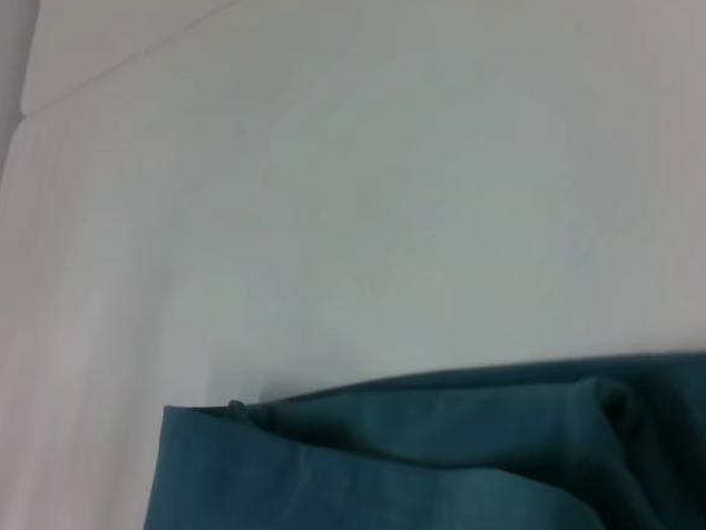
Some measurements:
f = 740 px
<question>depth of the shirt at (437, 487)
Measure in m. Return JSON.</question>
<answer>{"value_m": 0.276}</answer>
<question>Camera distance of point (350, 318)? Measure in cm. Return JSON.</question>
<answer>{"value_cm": 34.4}</answer>
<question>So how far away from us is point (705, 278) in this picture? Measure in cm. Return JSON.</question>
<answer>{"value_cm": 23.5}</answer>
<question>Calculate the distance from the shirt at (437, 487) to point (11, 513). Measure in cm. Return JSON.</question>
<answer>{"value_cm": 41.3}</answer>
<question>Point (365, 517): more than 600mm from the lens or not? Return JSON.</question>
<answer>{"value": false}</answer>
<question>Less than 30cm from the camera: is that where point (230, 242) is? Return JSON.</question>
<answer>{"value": false}</answer>
